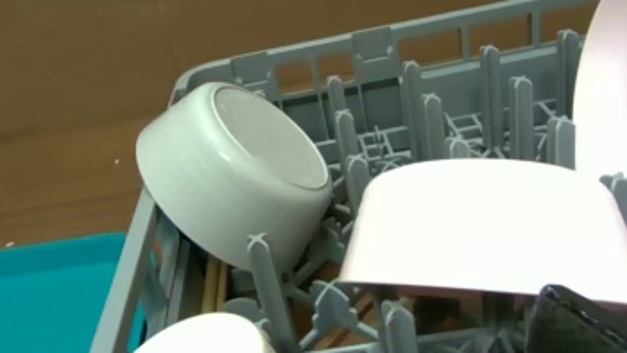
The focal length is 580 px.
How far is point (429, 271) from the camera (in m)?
0.20
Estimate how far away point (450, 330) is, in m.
0.25
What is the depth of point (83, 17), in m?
0.61
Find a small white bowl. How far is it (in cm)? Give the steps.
Location: (231, 165)
Edges: (170, 108), (306, 244)
Apparent size = √((306 − 170)² + (244 − 108)²) = 192 px
Real size ≈ 10.3 cm
Distance from the camera = focal length × real size / apparent size = 580 × 10.3 / 192 = 31.1 cm
